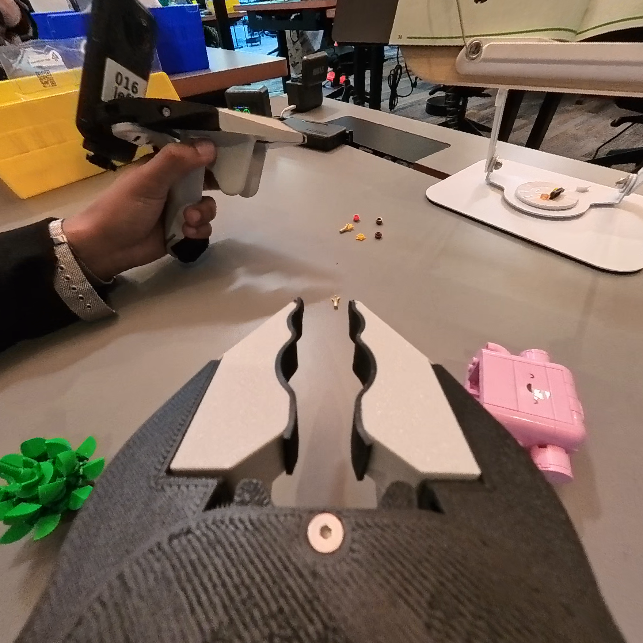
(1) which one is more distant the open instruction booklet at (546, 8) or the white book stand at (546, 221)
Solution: The white book stand
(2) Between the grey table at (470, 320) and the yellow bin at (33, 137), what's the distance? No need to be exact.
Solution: 58 cm
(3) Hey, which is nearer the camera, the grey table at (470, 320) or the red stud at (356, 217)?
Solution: The grey table
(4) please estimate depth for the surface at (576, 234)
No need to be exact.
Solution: 29 cm
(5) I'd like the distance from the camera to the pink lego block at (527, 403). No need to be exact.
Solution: 15 cm
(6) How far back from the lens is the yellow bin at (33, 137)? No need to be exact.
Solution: 41 cm
